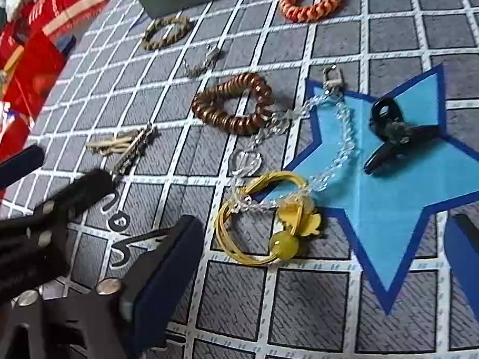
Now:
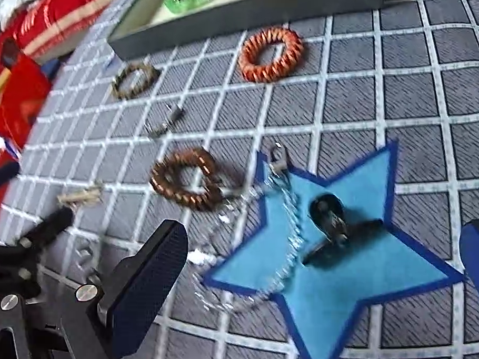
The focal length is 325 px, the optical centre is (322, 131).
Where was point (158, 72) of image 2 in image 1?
[192, 23]
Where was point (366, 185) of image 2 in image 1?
[418, 102]
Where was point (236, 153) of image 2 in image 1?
[283, 82]
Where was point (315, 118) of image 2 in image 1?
[361, 49]
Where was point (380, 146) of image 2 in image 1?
[426, 69]
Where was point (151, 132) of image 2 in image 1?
[189, 72]
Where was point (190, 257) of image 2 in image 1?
[237, 182]
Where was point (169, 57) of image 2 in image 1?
[203, 11]
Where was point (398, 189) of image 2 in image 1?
[449, 104]
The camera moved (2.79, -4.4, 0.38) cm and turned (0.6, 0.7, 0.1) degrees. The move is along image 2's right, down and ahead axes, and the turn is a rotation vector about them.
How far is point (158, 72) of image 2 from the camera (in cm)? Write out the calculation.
Same point in image 1: (192, 23)
Lens distortion: too large to triangulate
Depth by eye ~ 28.0 cm
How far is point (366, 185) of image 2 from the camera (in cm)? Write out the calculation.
Same point in image 1: (418, 102)
Lens distortion: small
Without the rotation = (418, 102) rotated by (-0.6, -0.7, -0.1) degrees = (414, 105)
Parallax in y = 105 - 185 = -80 px
Pixels from centre = 105 - 131 = -26 px
Depth = (focal length * move down - pixels from centre * move ahead) / parallax = (325 * (-4.4) - (-26) * 0.38) / (-80) = (-1430 - (-9.88)) / (-80) = -1420.12 / (-80) = 17.8 cm
